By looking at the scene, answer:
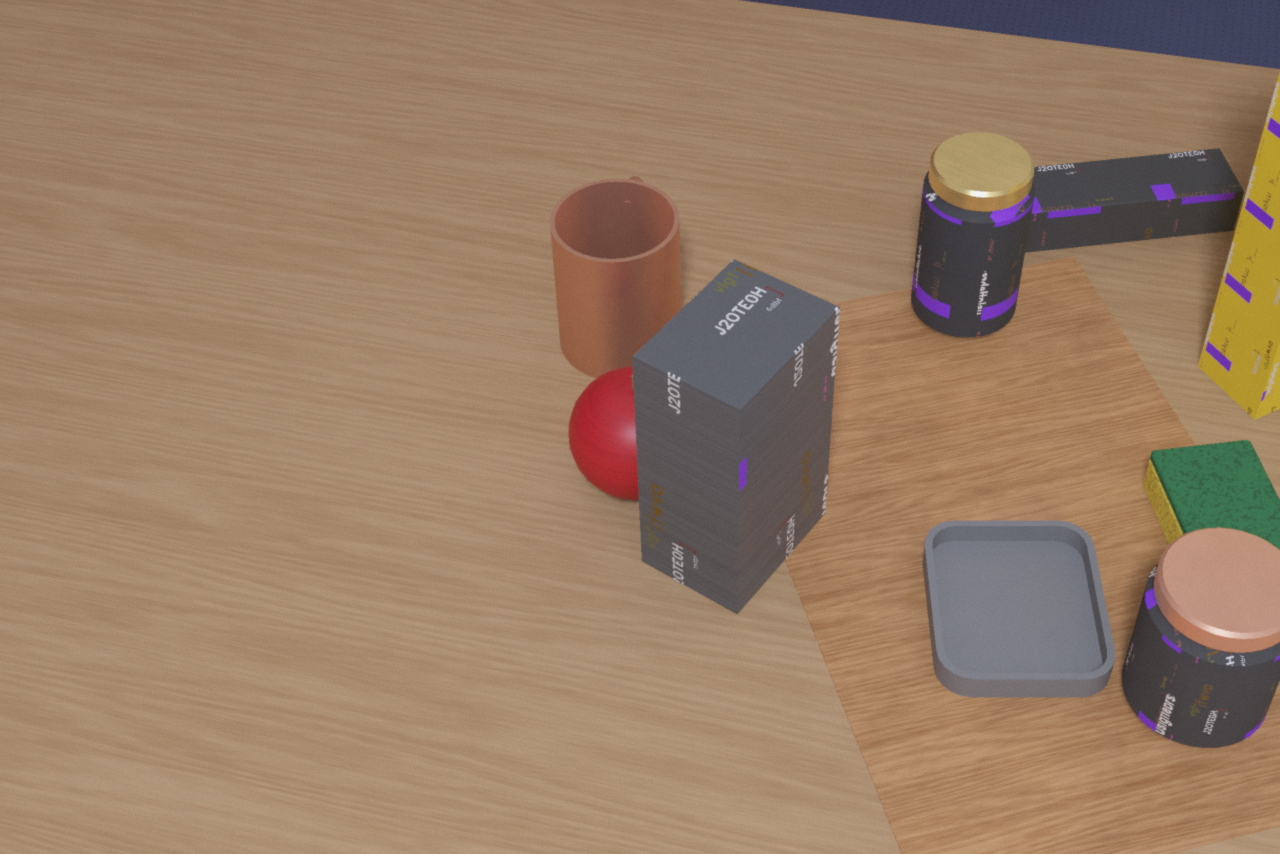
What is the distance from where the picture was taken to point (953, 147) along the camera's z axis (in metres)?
1.083

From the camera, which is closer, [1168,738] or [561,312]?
[1168,738]

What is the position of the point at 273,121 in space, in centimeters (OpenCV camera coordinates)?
(-27.4, -22.8, 132.4)

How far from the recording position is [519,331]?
45.60 inches

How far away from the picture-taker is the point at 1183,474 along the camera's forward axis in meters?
1.014

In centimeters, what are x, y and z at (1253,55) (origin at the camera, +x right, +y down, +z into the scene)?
(90.4, -54.7, 261.1)

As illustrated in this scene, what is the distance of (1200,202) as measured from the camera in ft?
3.879

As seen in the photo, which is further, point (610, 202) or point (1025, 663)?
point (610, 202)

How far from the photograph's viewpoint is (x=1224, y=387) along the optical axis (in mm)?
1099

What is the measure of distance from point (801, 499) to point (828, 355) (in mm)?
99

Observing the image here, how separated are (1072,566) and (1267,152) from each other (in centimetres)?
25.5

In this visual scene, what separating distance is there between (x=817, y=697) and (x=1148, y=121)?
57.1 cm

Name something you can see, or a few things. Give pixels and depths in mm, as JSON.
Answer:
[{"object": "tray", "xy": [1016, 609], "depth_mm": 985}]

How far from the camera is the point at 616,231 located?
1.133 meters

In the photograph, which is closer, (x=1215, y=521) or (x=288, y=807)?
(x=288, y=807)

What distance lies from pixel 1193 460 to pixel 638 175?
17.71 inches

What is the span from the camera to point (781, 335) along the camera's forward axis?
2.975 ft

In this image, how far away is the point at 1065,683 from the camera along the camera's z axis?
3.077 feet
